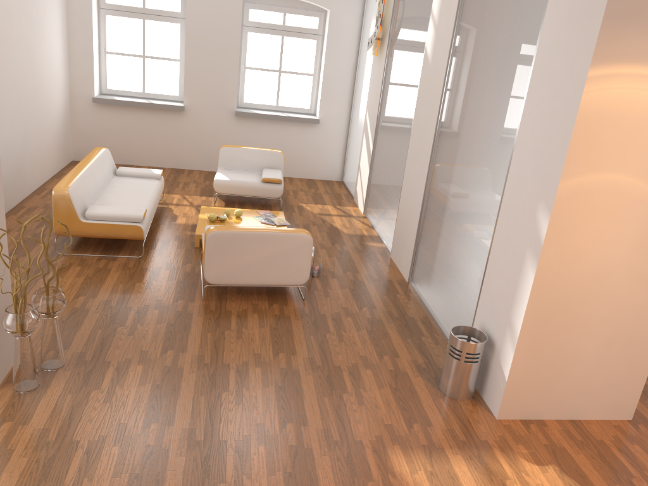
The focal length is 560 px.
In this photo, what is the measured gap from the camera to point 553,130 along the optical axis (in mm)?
3247

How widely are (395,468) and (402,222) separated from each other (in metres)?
3.22

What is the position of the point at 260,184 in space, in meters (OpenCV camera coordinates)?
(-0.84, -0.77, 7.37)

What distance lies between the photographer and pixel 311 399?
3682 mm

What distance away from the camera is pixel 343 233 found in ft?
22.6

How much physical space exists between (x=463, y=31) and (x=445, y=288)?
216cm

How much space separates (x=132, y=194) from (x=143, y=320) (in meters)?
2.26

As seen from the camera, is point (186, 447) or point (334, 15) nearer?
point (186, 447)

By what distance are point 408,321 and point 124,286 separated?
98.1 inches

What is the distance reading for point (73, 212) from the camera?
206 inches

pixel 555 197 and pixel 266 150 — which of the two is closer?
pixel 555 197

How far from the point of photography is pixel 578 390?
372 cm

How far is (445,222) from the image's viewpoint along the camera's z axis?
485 cm

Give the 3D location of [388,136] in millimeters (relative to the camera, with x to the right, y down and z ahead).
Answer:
(783, -1287, 6775)

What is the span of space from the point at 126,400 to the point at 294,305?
5.90 ft

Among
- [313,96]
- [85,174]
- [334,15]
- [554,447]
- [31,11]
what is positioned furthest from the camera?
[313,96]

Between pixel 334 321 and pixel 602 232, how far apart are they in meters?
2.23

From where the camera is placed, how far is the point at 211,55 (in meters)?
8.46

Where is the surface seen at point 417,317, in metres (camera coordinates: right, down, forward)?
(0.83, 0.66, 4.99)

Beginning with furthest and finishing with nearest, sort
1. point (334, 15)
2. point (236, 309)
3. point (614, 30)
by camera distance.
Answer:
1. point (334, 15)
2. point (236, 309)
3. point (614, 30)

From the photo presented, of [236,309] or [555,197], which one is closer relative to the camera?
[555,197]

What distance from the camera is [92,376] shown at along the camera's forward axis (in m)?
3.65

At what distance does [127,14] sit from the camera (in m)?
8.40
